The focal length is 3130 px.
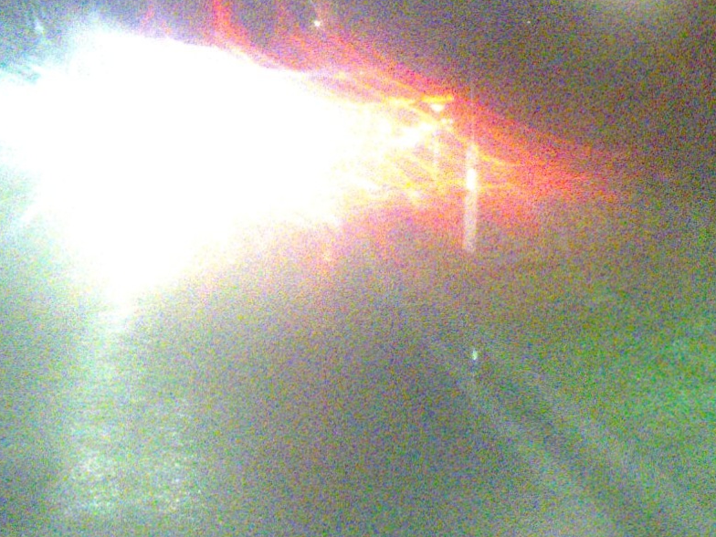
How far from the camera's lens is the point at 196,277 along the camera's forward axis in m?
70.8

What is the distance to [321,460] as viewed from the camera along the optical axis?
537 inches

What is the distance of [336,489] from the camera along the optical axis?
41.5ft

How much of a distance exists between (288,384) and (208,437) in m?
2.48

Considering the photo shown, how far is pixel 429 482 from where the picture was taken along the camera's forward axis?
13.1 m

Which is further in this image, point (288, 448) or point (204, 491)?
point (288, 448)

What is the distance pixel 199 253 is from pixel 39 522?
58967 mm

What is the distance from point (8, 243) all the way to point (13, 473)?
5732 centimetres

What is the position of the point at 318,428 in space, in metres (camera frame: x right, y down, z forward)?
(-0.19, 0.76, 15.07)

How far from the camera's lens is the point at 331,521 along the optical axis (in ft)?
39.1

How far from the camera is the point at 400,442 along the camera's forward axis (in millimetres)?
14786

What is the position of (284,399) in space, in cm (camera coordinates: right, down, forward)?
(-40, 70, 1697)

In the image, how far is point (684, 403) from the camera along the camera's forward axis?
1432 centimetres

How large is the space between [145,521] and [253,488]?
3.76 feet

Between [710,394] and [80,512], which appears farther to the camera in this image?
[710,394]

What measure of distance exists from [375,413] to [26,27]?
5486cm

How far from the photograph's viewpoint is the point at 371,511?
12.2m

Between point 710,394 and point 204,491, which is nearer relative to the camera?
point 204,491

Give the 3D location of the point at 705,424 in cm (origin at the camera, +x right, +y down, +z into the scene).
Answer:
(152, 68, 1382)

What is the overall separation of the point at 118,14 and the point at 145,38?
82 centimetres

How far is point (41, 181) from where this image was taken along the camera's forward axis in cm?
7037
